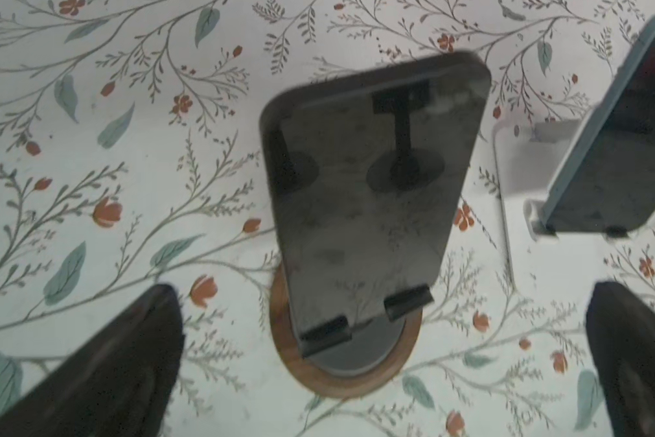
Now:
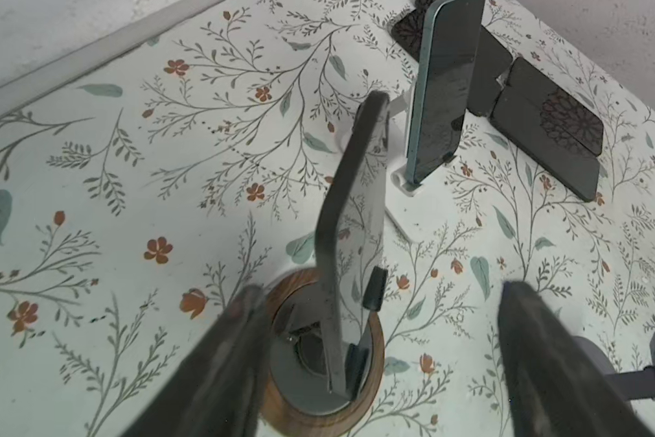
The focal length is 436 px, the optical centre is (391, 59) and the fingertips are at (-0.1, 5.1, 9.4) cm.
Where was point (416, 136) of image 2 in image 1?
[572, 173]
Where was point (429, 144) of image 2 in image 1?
[591, 195]
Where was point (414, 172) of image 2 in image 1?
[551, 213]
